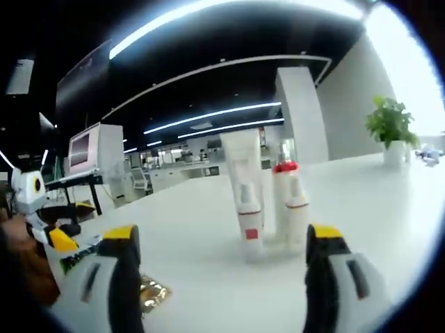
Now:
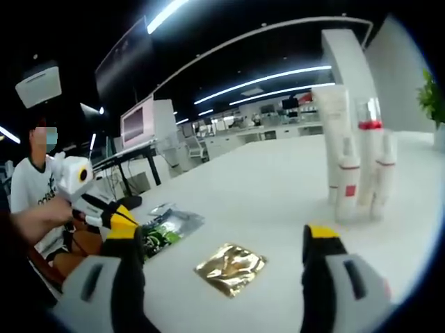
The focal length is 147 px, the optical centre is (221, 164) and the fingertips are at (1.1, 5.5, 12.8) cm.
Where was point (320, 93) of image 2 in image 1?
[228, 139]
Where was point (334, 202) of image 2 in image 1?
[242, 243]
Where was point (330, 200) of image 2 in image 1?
[241, 241]
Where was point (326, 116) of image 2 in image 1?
[232, 162]
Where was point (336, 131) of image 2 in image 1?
[240, 177]
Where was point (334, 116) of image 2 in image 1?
[240, 162]
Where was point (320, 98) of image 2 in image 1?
[227, 145]
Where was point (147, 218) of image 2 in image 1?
[84, 246]
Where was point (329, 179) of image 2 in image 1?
[239, 221]
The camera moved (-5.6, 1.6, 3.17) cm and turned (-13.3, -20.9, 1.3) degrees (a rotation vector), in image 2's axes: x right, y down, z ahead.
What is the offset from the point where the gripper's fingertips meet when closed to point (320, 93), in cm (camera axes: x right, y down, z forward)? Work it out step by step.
Match in image 1: (228, 139)
Lens distortion: too large to triangulate
Depth by eye ≈ 15.4 cm
Right of the camera ≈ 13.9 cm
Down from the camera ≈ -10.1 cm
Offset = (right, down, depth) - fingertips = (13.9, -10.1, 15.4) - (1.1, 5.5, 12.8) = (12.8, -15.6, 2.6) cm
Between the fingers? no
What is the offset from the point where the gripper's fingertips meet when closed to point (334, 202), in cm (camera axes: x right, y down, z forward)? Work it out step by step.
Match in image 1: (242, 243)
Lens distortion: too large to triangulate
Depth by eye ≈ 17.9 cm
Right of the camera ≈ 18.1 cm
Down from the camera ≈ 6.1 cm
Offset = (right, down, depth) - fingertips = (18.1, 6.1, 17.9) - (1.1, 5.5, 12.8) = (17.0, 0.6, 5.1) cm
Between the fingers? no
